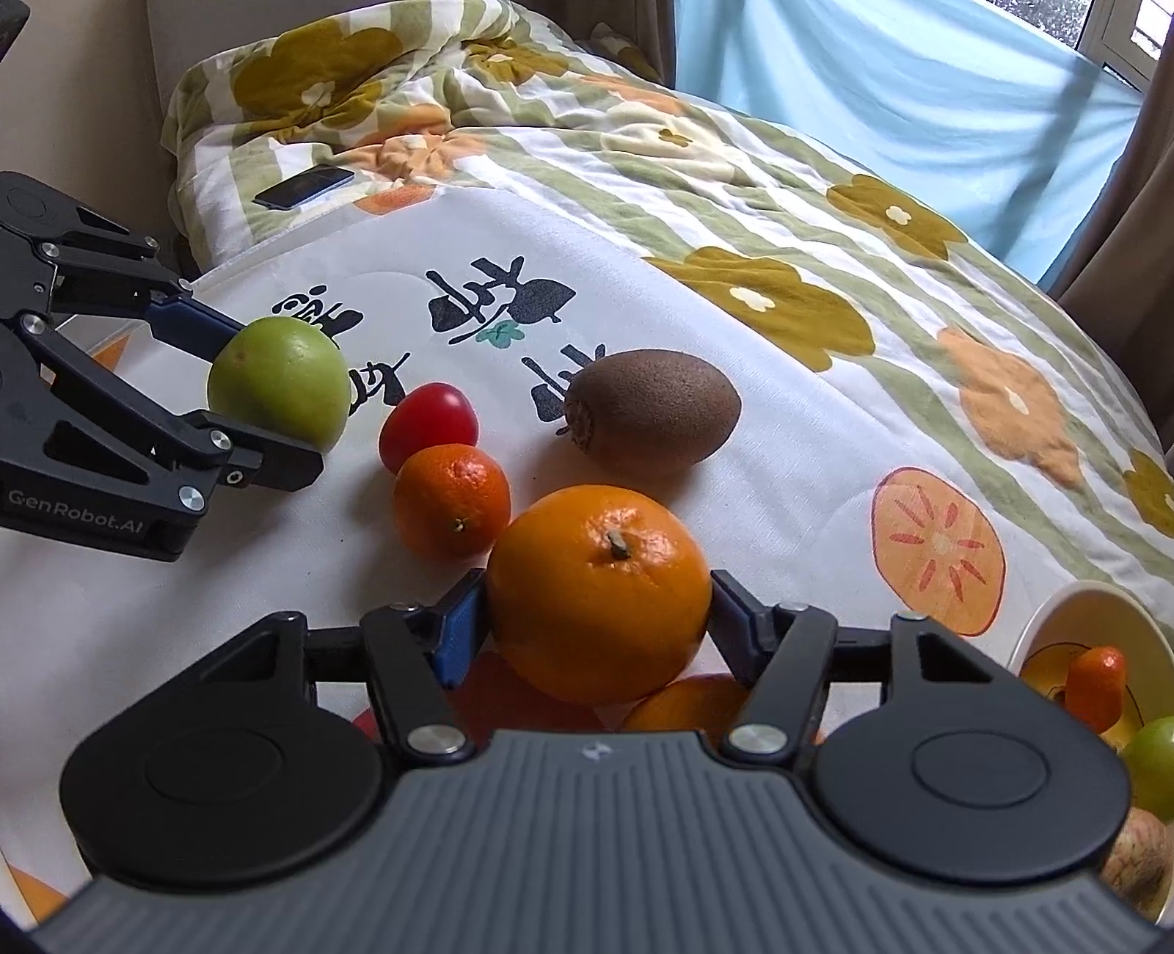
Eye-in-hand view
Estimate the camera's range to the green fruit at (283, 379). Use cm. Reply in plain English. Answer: In camera coordinates, the green fruit at (283, 379) has a depth of 14.9 centimeters.
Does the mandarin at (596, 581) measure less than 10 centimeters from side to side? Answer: Yes.
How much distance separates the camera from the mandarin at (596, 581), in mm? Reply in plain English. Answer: The range from the camera to the mandarin at (596, 581) is 111 millimeters.
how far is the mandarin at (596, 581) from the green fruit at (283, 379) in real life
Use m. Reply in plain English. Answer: As the crow flies, the green fruit at (283, 379) to the mandarin at (596, 581) is 0.115 meters.
